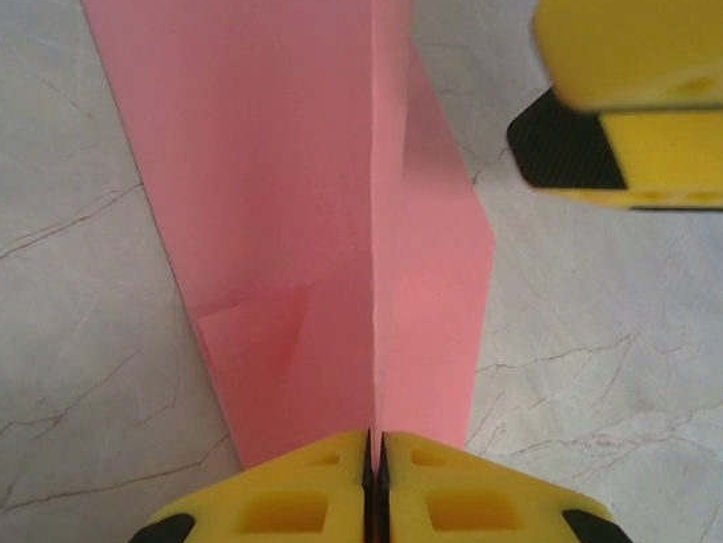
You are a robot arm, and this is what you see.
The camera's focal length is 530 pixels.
less depth (the spot at <340, 230> vs the spot at <198, 280>): spot at <198, 280>
less depth (the paper at <287, 179> vs the spot at <470, 170>): paper at <287, 179>
less depth (the spot at <526, 247> vs the spot at <343, 82>): spot at <343, 82>
lens-to-spot at <48, 252> distance (mm): 95
the paper at <287, 179> to the spot at <470, 170> straight line (mm): 66
